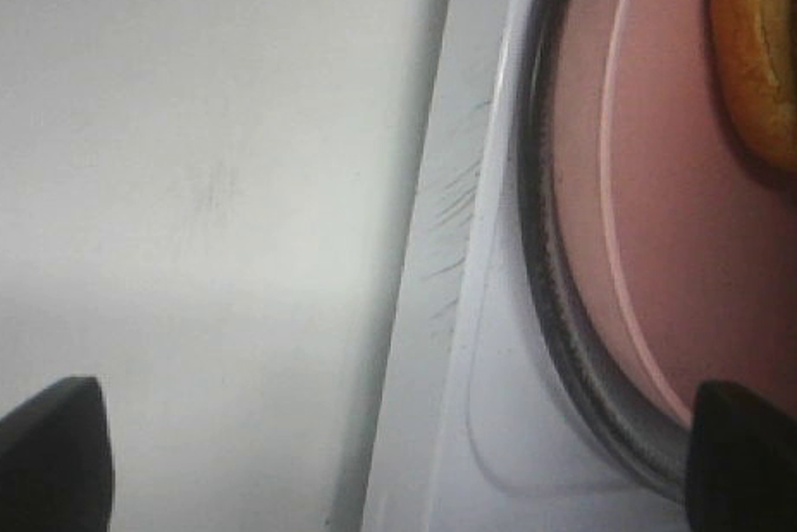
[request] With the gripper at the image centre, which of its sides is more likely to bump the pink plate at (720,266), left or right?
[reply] Right
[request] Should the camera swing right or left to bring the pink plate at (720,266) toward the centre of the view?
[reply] Right
